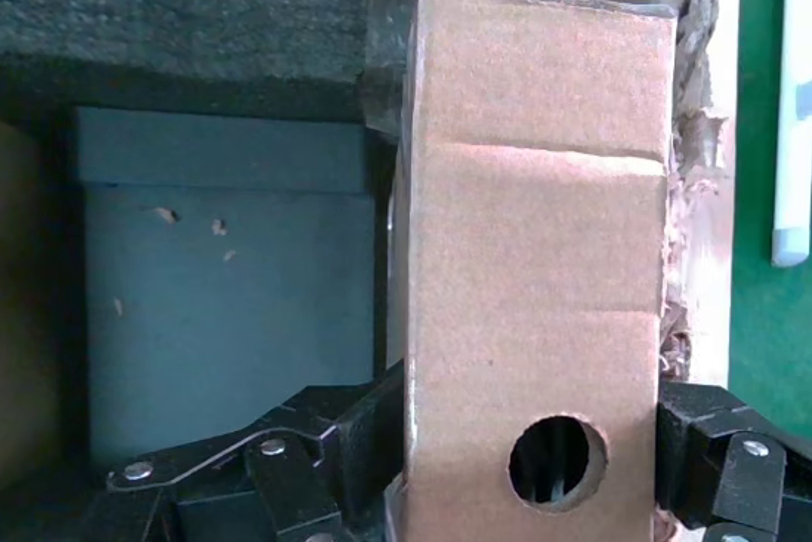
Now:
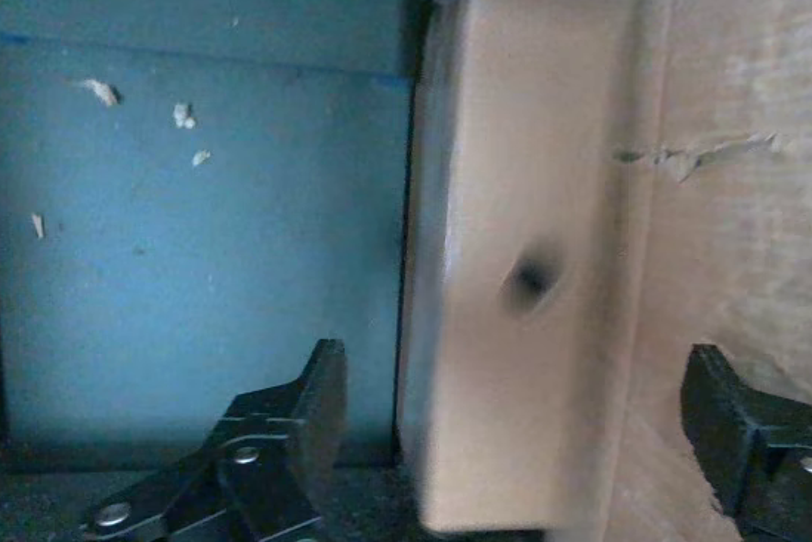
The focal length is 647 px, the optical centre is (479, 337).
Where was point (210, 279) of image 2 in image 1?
[236, 339]
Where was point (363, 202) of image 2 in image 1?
[344, 280]
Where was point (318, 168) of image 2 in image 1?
[312, 258]
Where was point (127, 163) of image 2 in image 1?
[180, 261]
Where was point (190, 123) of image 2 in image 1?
[223, 232]
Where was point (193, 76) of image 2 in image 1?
[225, 201]
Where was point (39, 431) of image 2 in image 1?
[114, 452]
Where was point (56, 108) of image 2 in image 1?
[134, 227]
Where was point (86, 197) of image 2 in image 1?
[152, 286]
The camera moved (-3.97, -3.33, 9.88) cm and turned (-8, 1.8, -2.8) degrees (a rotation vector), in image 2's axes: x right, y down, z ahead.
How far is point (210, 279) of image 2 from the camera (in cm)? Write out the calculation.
In image 1: (236, 339)
Lens distortion: small
With the camera's turn undone = (236, 339) rotated by (8, -1.8, 2.8) degrees = (212, 235)
Parallax in y = 235 - 279 = -44 px
Pixels from centre = 235 - 337 = -102 px
Depth = (focal length * move down - pixels from centre * move ahead) / parallax = (647 * (-3.33) - (-102) * 9.88) / (-44) = (-2154.51 - (-1007.76)) / (-44) = -1146.75 / (-44) = 26.1 cm
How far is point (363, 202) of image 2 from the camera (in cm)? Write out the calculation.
In image 1: (344, 280)
Lens distortion: small
With the camera's turn undone = (344, 280) rotated by (8, -1.8, 2.8) degrees = (325, 179)
Parallax in x = 325 - 363 = -38 px
Pixels from centre = 325 - 479 = -154 px
Depth = (focal length * move right - pixels from centre * move ahead) / parallax = (647 * (-3.97) - (-154) * 9.88) / (-38) = (-2568.59 - (-1521.52)) / (-38) = -1047.07 / (-38) = 27.6 cm
